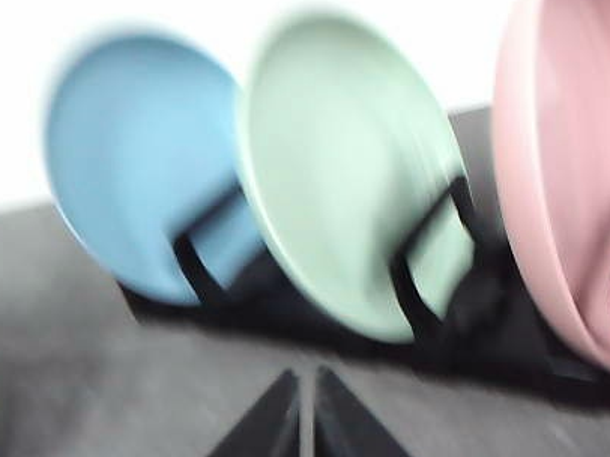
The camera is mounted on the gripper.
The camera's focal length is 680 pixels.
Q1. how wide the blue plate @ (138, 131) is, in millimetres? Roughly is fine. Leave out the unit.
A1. 137

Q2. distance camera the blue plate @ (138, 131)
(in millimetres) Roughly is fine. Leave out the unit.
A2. 497

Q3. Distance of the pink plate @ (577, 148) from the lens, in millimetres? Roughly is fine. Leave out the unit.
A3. 350

